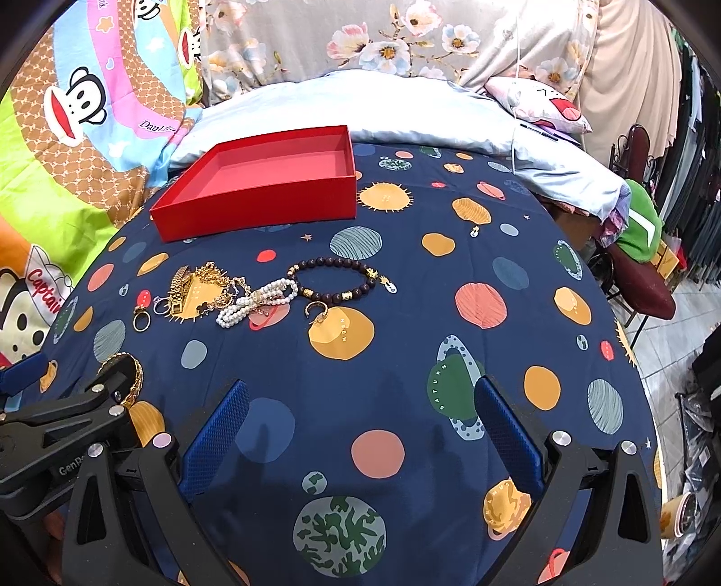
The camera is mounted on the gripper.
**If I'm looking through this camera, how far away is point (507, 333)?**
around 19.6 cm

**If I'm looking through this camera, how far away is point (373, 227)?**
around 27.9 cm

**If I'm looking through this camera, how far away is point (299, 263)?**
around 24.0 cm

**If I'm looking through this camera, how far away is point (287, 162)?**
around 40.6 cm

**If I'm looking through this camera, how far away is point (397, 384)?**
around 17.3 cm

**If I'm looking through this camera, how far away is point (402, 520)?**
around 11.8 cm

